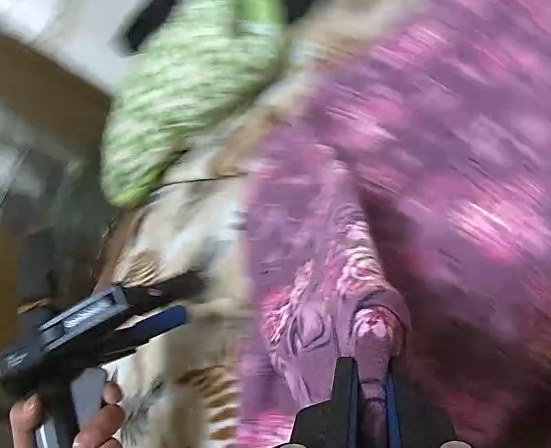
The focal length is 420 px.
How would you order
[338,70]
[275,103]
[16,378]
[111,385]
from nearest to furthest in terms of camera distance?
[16,378], [111,385], [338,70], [275,103]

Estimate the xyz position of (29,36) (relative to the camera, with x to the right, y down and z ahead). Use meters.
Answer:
(-0.859, -0.634, 1.159)

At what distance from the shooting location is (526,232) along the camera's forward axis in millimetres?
198

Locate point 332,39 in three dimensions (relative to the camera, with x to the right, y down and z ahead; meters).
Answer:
(0.074, -0.278, 0.594)

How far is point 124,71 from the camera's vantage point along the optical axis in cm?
132.9

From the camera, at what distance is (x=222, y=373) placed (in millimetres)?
374

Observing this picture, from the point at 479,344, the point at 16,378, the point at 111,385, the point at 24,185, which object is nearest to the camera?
the point at 479,344

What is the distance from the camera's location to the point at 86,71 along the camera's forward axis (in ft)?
4.251

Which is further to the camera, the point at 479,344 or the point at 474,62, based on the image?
the point at 474,62

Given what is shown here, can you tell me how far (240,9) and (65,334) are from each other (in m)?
0.584

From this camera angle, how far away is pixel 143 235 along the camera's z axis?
791mm

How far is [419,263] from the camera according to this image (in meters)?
0.245

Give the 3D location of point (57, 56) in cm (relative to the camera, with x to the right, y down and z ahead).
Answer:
(-75.8, -56.4, 122.2)

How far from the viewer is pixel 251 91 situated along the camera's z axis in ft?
2.186

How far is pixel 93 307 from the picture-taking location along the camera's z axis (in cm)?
26.0

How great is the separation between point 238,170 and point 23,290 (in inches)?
13.61

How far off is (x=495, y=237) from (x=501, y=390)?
8.7cm

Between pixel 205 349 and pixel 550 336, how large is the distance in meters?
0.333

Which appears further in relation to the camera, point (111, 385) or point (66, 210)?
point (66, 210)

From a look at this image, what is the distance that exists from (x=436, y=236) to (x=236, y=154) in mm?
391

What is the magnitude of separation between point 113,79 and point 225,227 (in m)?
1.117

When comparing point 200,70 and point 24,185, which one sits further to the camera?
point 24,185

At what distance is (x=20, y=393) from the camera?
0.821ft
